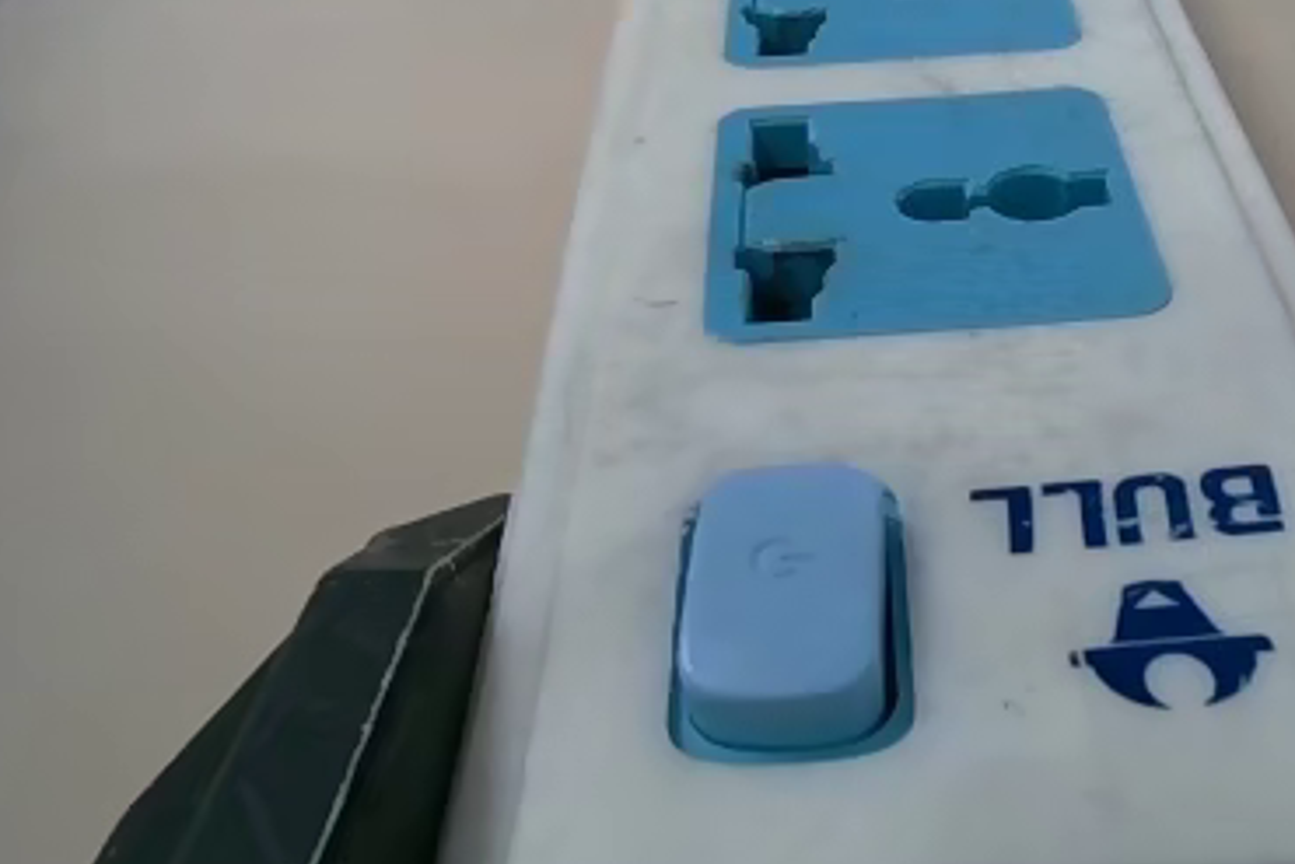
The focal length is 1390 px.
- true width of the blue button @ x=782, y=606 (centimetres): 1.0
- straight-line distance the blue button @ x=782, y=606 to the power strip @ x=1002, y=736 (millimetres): 13
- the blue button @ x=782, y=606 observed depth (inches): 2.8
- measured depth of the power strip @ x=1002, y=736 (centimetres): 6.8
